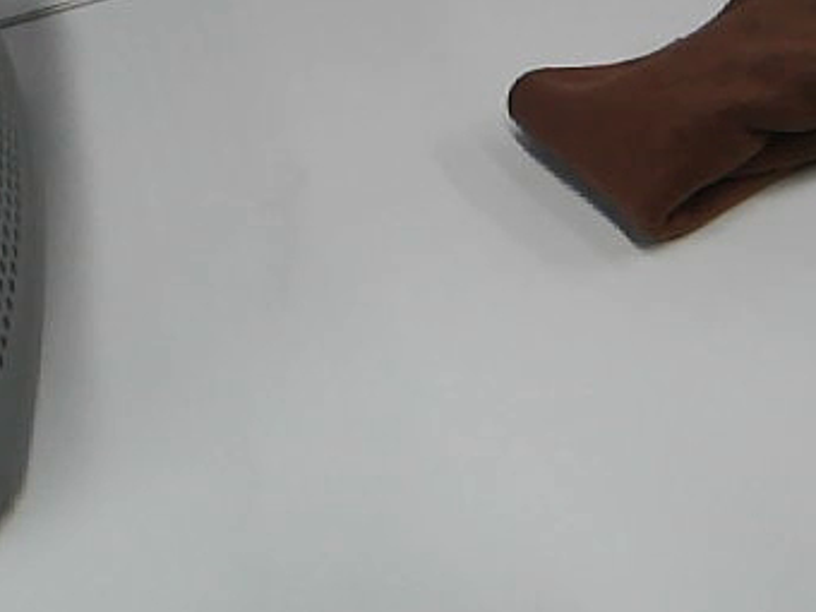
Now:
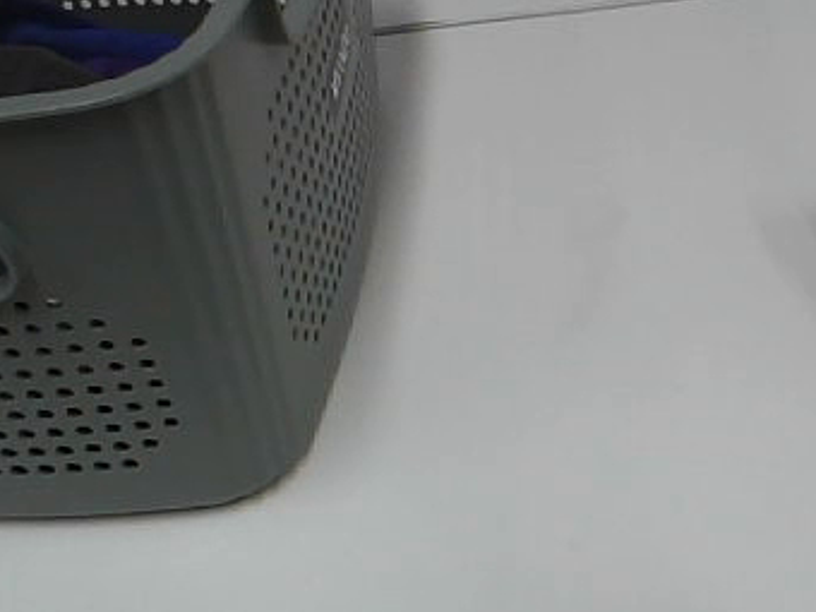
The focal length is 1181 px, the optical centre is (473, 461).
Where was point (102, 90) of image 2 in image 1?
out of view
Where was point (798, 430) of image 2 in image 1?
[514, 357]
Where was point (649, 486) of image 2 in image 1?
[383, 442]
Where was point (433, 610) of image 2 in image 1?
out of view
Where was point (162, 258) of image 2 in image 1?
out of view
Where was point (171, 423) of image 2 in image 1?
out of view
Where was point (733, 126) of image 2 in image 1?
[395, 65]
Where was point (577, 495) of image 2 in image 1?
[314, 468]
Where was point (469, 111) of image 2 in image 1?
[122, 92]
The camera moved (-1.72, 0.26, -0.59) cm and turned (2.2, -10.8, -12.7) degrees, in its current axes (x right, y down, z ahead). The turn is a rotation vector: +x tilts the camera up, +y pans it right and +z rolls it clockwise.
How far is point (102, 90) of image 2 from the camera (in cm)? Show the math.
Same point in image 1: out of view, so can't triangulate
Depth ≈ 32.1 cm
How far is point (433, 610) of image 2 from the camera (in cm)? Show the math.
Same point in image 1: out of view, so can't triangulate
Depth ≈ 43.4 cm
